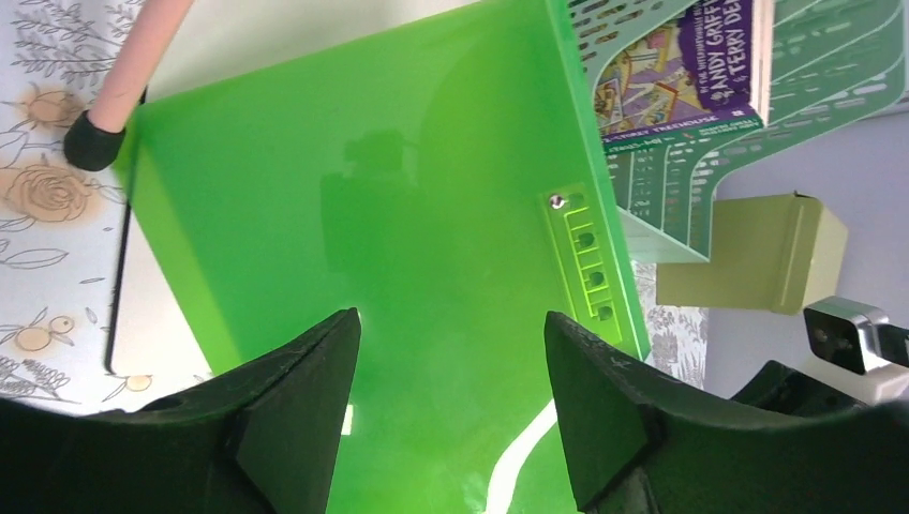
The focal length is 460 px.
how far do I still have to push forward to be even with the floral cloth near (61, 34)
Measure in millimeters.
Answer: 137
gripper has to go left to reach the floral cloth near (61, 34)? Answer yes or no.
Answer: Yes.
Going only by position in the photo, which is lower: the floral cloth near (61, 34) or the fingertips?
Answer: The fingertips.
